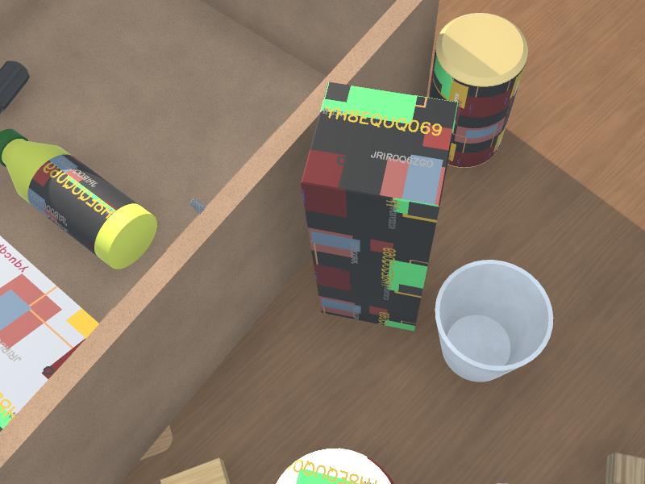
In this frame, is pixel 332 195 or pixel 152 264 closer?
pixel 332 195

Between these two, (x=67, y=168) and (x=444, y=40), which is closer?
(x=444, y=40)

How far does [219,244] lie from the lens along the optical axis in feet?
1.451

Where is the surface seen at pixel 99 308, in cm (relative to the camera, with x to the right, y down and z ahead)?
(-17.8, 5.3, 58.9)

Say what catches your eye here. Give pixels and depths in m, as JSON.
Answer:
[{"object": "bottle", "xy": [77, 200], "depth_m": 0.571}, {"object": "can", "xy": [478, 81], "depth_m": 0.520}, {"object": "cup", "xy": [492, 319], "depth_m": 0.567}, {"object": "box", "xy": [375, 199], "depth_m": 0.388}]

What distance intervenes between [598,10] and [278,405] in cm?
46.8

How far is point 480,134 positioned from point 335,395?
231 mm

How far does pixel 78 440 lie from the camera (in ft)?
1.426

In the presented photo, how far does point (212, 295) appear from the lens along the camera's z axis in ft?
1.569

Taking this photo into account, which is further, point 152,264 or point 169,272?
point 152,264

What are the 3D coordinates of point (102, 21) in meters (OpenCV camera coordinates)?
(-0.212, -0.213, 0.712)

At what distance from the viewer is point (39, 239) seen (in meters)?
0.617

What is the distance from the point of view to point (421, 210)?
38.7 cm

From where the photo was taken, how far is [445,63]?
527 millimetres

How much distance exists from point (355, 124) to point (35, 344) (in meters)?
0.269

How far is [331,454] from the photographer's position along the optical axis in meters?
0.401

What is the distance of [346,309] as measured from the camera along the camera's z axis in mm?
560

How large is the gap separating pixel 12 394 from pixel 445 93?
365 millimetres
